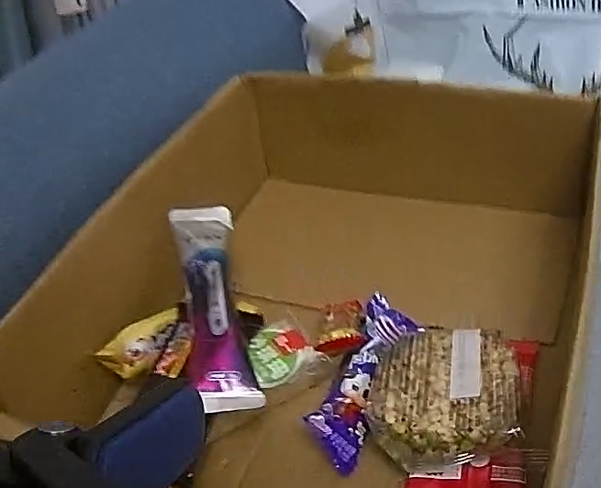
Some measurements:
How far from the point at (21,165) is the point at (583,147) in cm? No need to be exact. 38 centimeters
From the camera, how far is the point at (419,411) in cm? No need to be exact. 33 centimeters
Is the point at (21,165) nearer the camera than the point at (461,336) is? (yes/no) no
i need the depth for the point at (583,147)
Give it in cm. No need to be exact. 44 centimeters
